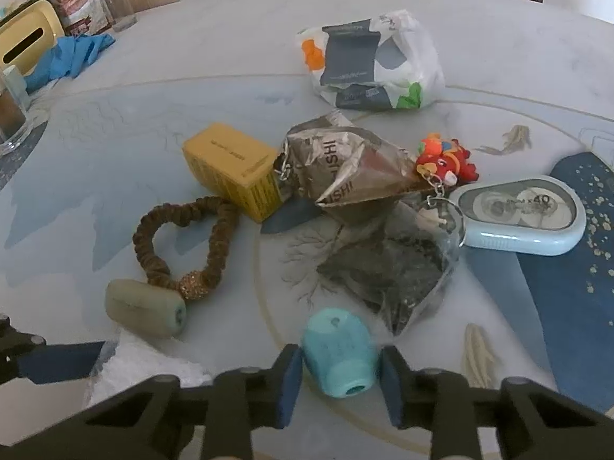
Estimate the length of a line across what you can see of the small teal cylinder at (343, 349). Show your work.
Physical size: about 2.6 cm
Edges: (307, 368), (372, 335)
Size in pixels = sqrt((372 - 307)^2 + (368 - 335)^2) = 73 px
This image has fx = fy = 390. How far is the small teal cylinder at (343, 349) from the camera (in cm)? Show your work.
Distance from the camera = focal length * physical size / size in pixels = 390 * 2.6 / 73 = 13.9 cm
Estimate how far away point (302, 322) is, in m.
0.187
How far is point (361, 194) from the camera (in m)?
0.184
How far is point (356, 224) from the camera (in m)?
0.208
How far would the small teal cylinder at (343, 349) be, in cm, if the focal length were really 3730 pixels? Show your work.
Distance from the camera = focal length * physical size / size in pixels = 3730 * 2.6 / 73 = 132.8 cm
